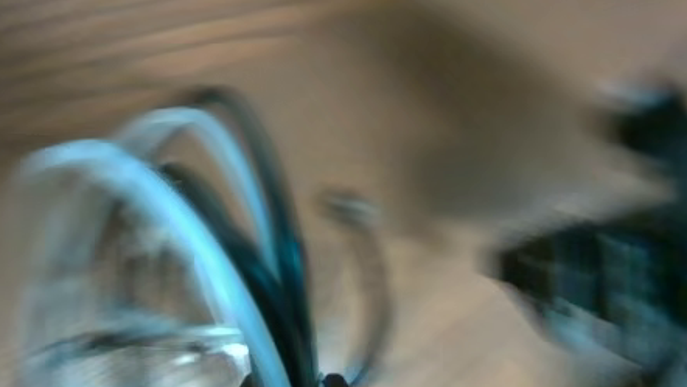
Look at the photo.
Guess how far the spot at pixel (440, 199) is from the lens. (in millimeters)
390 millimeters
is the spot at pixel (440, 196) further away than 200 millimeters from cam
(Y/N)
Y
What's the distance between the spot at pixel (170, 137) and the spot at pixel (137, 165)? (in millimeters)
27 millimeters
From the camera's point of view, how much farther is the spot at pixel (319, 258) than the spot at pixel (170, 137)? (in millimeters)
46 millimeters
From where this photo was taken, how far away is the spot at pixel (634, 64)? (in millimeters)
541 millimeters
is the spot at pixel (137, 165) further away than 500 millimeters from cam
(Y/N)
N
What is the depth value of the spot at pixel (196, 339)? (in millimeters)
268 millimeters
